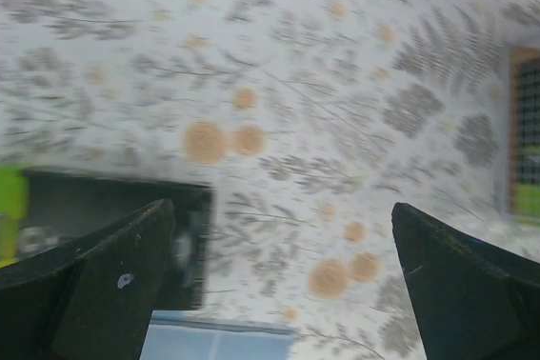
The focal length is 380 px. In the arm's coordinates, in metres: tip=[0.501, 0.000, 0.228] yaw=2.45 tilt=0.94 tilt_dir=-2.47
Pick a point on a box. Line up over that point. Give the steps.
Box: pixel (47, 207)
Spot straight below the gripper: (223, 192)
Error right in the image ≈ -0.131 m
Error up in the image ≈ -0.008 m
Image right, in the arm's axes = (cos(yaw), sin(yaw)) = (cos(2.45), sin(2.45)) = (-0.770, 0.638)
Image up, in the arm's axes = (-sin(yaw), cos(yaw)) = (-0.638, -0.770)
Move = error right × image right + error up × image up = -0.131 × (-0.770, 0.638) + (-0.008) × (-0.638, -0.770) = (0.106, -0.077) m
New position = tip + move = (0.501, 0.000) + (0.106, -0.077) = (0.607, -0.077) m
Length of the move = √(0.106² + (-0.077)²) = 0.131 m
Lined up before the move (within 0.02 m)? 0.131 ≥ 0.02, so no
